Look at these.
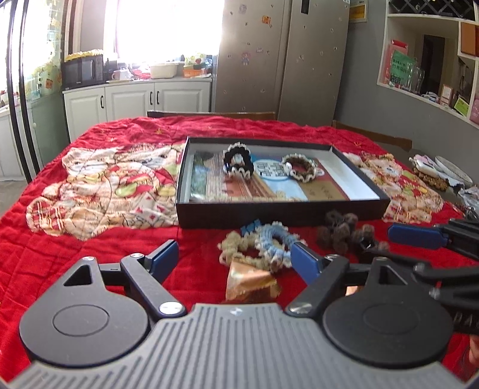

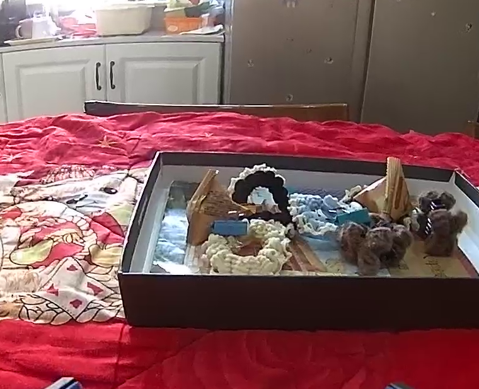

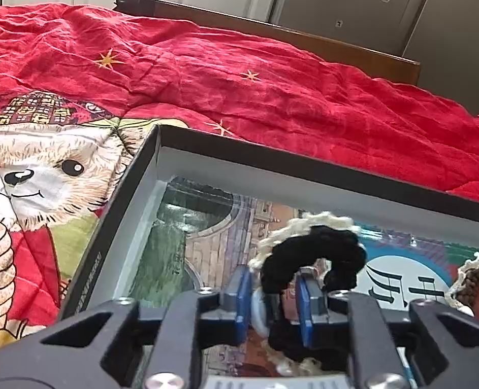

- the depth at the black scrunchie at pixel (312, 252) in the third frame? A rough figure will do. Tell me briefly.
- Maybe 15 cm.
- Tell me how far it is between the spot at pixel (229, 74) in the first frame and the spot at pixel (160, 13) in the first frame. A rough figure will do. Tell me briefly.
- About 122 cm, straight-line.
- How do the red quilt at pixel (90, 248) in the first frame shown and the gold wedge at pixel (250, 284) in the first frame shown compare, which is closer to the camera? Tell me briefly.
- Closer: the gold wedge
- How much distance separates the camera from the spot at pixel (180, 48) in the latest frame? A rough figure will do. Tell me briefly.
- Close to 36 cm.
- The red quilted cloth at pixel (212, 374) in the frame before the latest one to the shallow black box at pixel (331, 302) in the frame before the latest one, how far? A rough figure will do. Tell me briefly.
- About 9 cm, straight-line.
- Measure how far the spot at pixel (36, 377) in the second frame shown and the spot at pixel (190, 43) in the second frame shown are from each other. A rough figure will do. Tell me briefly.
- 170 cm or so.
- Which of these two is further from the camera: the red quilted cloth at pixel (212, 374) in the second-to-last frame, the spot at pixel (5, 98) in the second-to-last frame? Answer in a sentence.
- I'd go with the spot at pixel (5, 98) in the second-to-last frame.
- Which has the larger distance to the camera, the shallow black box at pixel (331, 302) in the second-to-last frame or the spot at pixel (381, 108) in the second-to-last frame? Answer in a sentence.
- The spot at pixel (381, 108) in the second-to-last frame lies farther out.
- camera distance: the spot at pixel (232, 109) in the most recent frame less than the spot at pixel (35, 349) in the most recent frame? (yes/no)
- no
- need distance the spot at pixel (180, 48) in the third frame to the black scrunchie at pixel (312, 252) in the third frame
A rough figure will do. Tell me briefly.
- My estimate is 29 cm.
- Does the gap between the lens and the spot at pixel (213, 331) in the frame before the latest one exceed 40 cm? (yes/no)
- no
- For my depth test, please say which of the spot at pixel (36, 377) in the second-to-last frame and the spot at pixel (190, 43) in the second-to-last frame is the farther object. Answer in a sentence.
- The spot at pixel (190, 43) in the second-to-last frame lies farther out.
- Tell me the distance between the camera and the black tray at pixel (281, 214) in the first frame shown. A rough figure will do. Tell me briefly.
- The depth is 27 cm.
